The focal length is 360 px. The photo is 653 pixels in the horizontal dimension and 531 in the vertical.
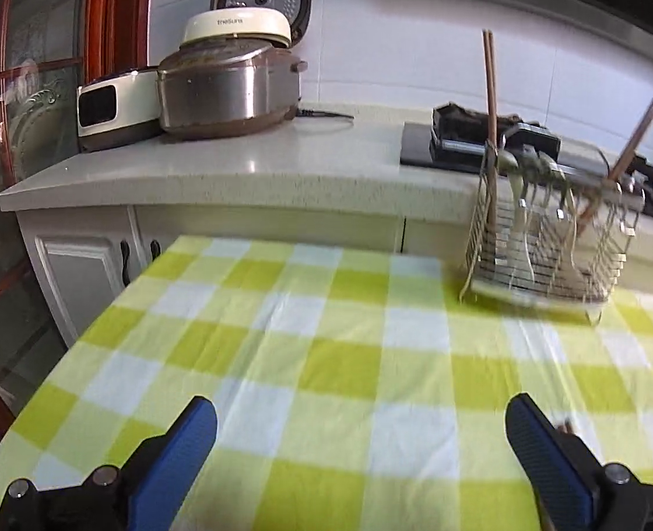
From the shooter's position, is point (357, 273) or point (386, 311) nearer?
point (386, 311)

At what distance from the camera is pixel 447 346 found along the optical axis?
28.2 cm

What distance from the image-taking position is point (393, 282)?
36.8cm

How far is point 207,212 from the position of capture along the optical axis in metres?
0.442

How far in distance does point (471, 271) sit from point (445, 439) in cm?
16.8

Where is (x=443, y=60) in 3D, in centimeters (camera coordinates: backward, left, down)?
(-77.4, -28.1, -52.7)

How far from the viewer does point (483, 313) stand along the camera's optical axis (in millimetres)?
323

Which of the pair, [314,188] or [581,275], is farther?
[314,188]

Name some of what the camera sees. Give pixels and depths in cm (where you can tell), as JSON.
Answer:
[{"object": "counter", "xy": [223, 173], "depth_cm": 39.4}, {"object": "wire rack", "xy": [550, 243]}]

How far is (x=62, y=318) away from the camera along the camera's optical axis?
65.0 cm

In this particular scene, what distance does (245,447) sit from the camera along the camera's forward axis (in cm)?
20.2

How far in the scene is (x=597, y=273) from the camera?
11.16 inches

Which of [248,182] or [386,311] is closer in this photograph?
[386,311]

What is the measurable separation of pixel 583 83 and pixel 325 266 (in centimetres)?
89.0

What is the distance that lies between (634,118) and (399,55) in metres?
0.697

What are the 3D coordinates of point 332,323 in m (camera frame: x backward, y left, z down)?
(-0.310, -0.005, 0.050)

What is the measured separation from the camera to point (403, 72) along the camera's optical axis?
32.04 inches

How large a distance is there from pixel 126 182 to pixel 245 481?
1.343 ft
